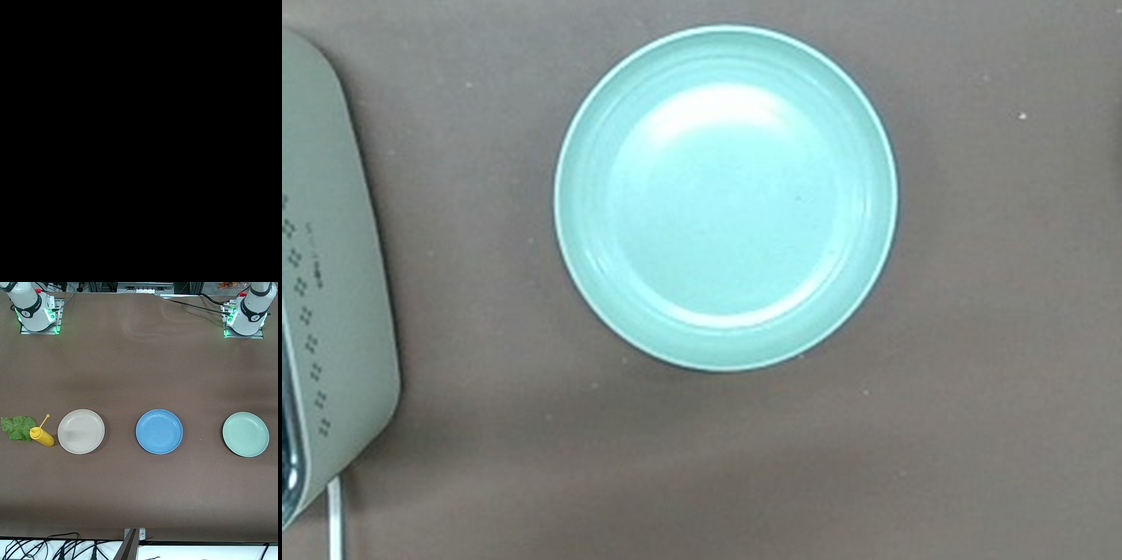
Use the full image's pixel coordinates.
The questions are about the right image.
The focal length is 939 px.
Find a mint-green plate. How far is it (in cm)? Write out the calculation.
Location: (727, 201)
Opposite edges: (553, 198), (896, 198)
Span in the image = 896 - 553 = 343 px
Actual span ~ 19.9 cm
Depth = focal length * actual span / span in the image = 939 * 19.9 / 343 = 54.5 cm
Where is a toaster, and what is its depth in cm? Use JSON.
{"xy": [304, 259], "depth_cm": 42.7}
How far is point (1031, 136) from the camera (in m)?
0.56
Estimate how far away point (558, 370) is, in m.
0.58
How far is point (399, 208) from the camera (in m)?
0.56
